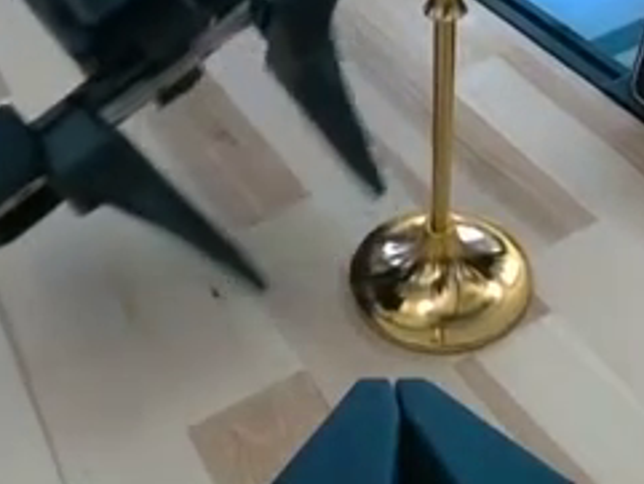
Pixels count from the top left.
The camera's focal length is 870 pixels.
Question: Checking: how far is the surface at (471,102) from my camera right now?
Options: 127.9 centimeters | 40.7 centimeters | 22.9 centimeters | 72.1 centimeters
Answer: 40.7 centimeters

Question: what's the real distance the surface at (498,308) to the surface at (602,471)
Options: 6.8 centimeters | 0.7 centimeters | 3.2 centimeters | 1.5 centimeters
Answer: 6.8 centimeters

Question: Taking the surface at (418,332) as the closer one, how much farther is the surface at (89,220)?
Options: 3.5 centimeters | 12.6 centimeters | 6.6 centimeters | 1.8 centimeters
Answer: 6.6 centimeters

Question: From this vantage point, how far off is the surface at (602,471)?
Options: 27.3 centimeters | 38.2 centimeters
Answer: 27.3 centimeters

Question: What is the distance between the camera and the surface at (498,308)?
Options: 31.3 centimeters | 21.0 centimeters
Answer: 31.3 centimeters

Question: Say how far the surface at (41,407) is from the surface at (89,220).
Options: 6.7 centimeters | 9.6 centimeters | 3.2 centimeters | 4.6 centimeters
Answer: 9.6 centimeters

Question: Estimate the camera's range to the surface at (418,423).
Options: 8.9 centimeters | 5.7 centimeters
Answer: 8.9 centimeters

